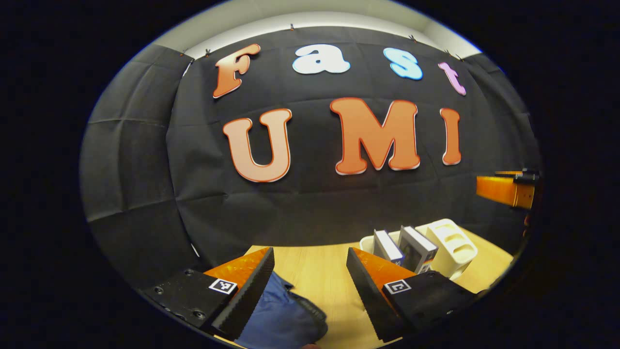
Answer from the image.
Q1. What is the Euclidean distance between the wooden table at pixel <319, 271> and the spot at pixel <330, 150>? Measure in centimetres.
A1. 54.7

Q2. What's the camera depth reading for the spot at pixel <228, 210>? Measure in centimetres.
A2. 69.4

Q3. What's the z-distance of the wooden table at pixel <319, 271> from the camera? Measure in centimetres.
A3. 51.6

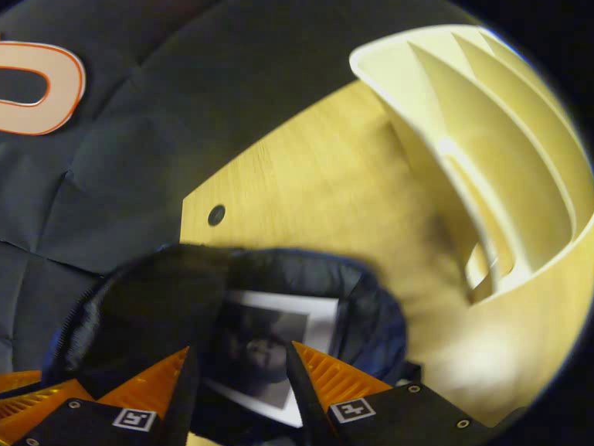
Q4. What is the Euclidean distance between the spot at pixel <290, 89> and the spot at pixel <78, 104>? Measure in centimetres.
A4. 37.9

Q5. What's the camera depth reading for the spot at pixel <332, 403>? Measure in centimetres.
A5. 7.4

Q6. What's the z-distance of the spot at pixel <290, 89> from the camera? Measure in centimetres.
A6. 39.2

